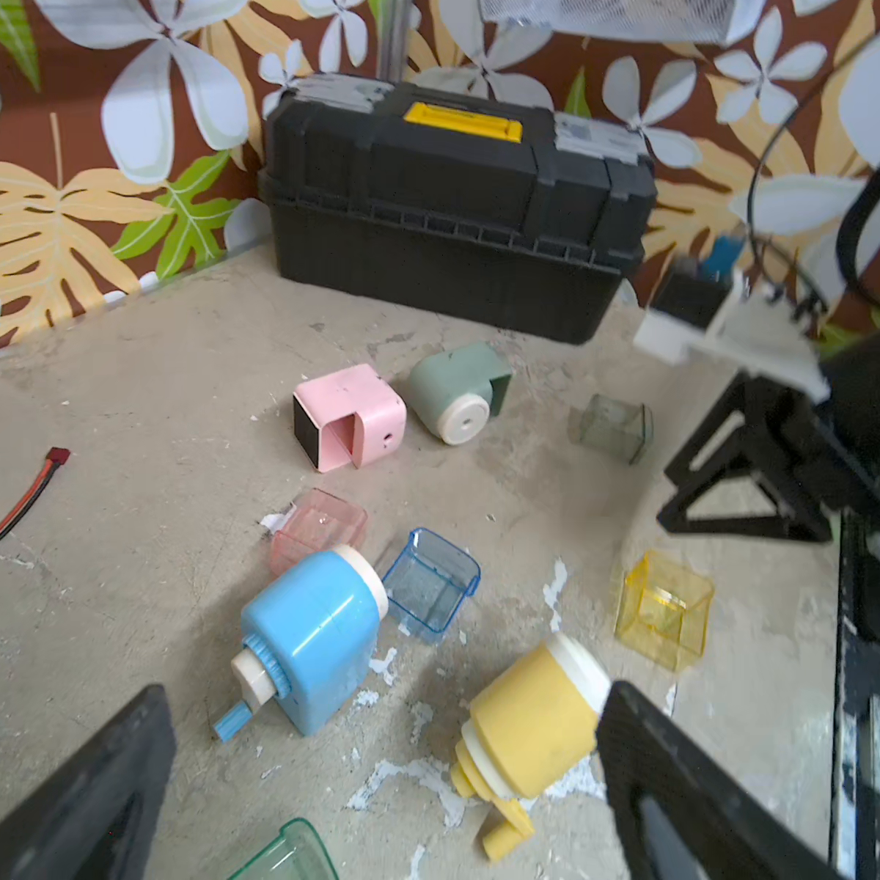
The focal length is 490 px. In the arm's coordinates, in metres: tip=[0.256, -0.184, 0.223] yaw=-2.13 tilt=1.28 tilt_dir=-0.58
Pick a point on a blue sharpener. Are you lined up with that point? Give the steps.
Blue sharpener: at (312, 633)
Spot straight below the gripper: (364, 879)
Gap right in the picture ≈ -0.031 m
Gap up in the picture ≈ 0.077 m
Picture right, in the arm's axes = (cos(yaw), sin(yaw)) = (cos(-2.13), sin(-2.13)) = (-0.531, -0.848)
Picture up, in the arm's axes = (-sin(yaw), cos(yaw)) = (0.848, -0.531)
Move = gap right × picture right + gap up × picture up = -0.031 × (-0.531, -0.848) + 0.077 × (0.848, -0.531) = (0.082, -0.015) m
New position = tip + move = (0.256, -0.184) + (0.082, -0.015) = (0.338, -0.199) m
Distance to move = √(0.082² + (-0.015)²) = 0.083 m
Lined up (within 0.02 m)? 0.083 ≥ 0.02, so no
